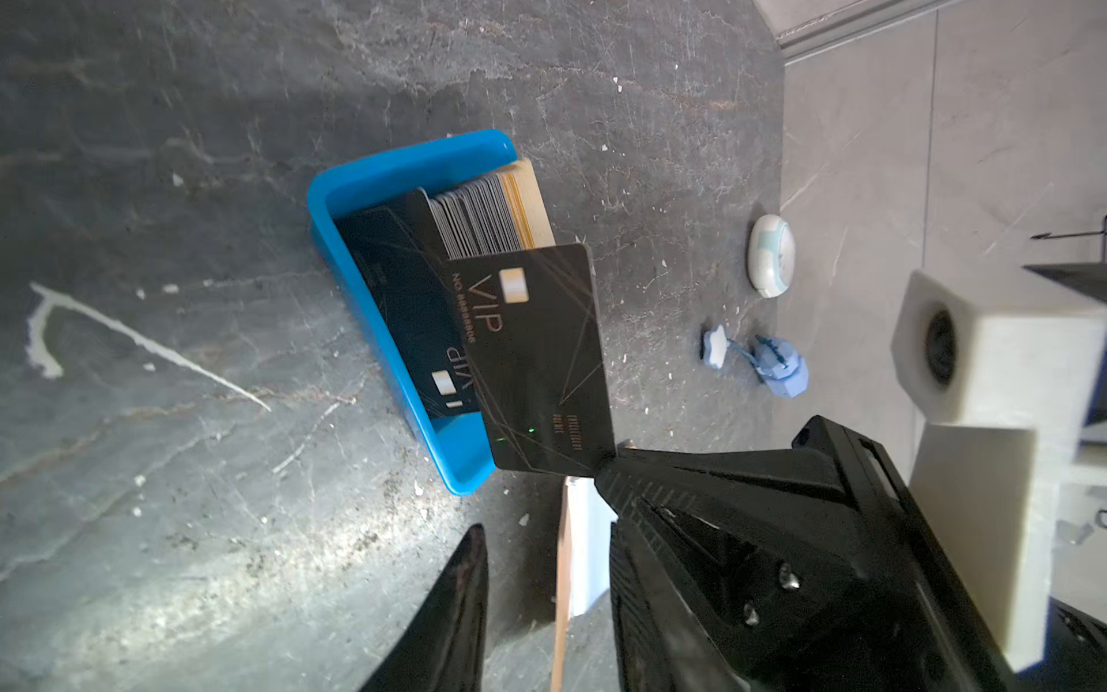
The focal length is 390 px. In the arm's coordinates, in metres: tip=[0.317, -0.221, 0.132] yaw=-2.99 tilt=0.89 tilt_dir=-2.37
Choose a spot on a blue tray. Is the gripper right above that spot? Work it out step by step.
Blue tray: pixel (436, 164)
Going straight down, the gripper lands at: (361, 446)
Gap right in the picture: about 0.014 m
Gap up in the picture: about 0.114 m
Picture right, in the arm's axes = (cos(yaw), sin(yaw)) = (cos(-2.99), sin(-2.99)) = (-0.989, -0.151)
Picture up, in the arm's axes = (-sin(yaw), cos(yaw)) = (0.151, -0.989)
Move = gap right * picture right + gap up * picture up = 0.014 * (-0.989, -0.151) + 0.114 * (0.151, -0.989) = (0.003, -0.115) m
Goal = tip + move = (0.317, -0.221) + (0.003, -0.115) = (0.320, -0.336) m
Length of the move = sqrt(0.003^2 + (-0.115)^2) = 0.115 m
Lined up (within 0.02 m)? 0.115 >= 0.02, so no
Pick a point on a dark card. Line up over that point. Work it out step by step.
Dark card: pixel (524, 301)
Going straight down, the gripper lands at: (361, 446)
Gap right in the picture: about 0.020 m
Gap up in the picture: about 0.060 m
Picture right, in the arm's axes = (cos(yaw), sin(yaw)) = (cos(-2.99), sin(-2.99)) = (-0.989, -0.151)
Picture up, in the arm's axes = (-sin(yaw), cos(yaw)) = (0.151, -0.989)
Move = gap right * picture right + gap up * picture up = 0.020 * (-0.989, -0.151) + 0.060 * (0.151, -0.989) = (-0.011, -0.062) m
Goal = tip + move = (0.317, -0.221) + (-0.011, -0.062) = (0.306, -0.283) m
Length of the move = sqrt((-0.011)^2 + (-0.062)^2) = 0.063 m
Lined up to begin with (within 0.02 m)? 0.063 >= 0.02, so no
